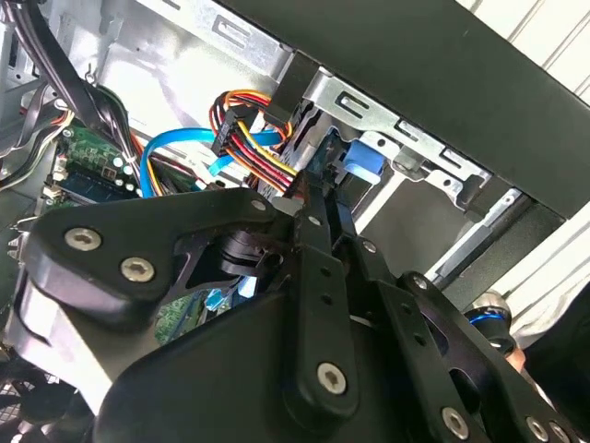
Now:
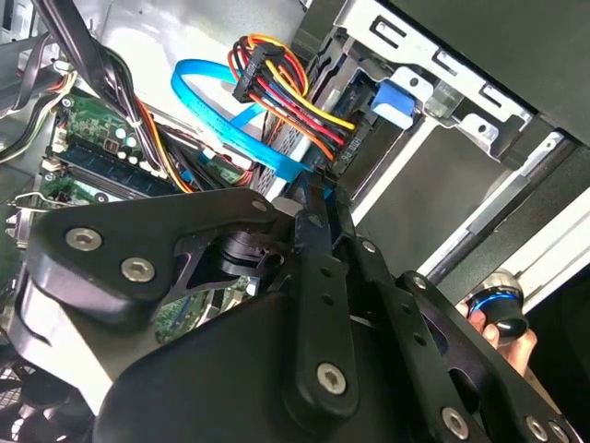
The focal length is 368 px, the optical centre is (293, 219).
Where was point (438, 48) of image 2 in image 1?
[399, 118]
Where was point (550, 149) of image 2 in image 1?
[509, 203]
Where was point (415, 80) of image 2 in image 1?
[382, 141]
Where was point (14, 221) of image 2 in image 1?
[16, 243]
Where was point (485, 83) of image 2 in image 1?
[444, 147]
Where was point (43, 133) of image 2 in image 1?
[45, 160]
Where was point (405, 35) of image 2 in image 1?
[368, 107]
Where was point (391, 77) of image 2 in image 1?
[360, 138]
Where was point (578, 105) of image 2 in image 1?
[530, 168]
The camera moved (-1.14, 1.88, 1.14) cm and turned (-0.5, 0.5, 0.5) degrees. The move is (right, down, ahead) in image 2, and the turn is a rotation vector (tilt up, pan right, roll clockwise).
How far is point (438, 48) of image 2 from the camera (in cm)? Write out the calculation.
Match in image 1: (399, 118)
Lens distortion: small
Corrected for the turn = (399, 118) rotated by (0.5, -0.5, -0.5) degrees = (395, 114)
Shift in y = 114 − 48 = 66 px
Pixels from centre = 114 − 219 = -105 px
Depth = (focal length × move down − pixels from centre × move ahead) / shift = (368 × 1.88 − (-105) × 1.14) / 66 = (691.84 − (-119.7)) / 66 = 811.54 / 66 = 12.3 cm
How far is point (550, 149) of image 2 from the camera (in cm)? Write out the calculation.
Match in image 1: (509, 203)
Lens distortion: small
Corrected for the turn = (509, 203) rotated by (0.5, -0.5, -0.5) degrees = (505, 198)
Shift in y = 198 − 149 = 49 px
Pixels from centre = 198 − 219 = -21 px
Depth = (focal length × move down − pixels from centre × move ahead) / shift = (368 × 1.88 − (-21) × 1.14) / 49 = (691.84 − (-23.94)) / 49 = 715.78 / 49 = 14.6 cm
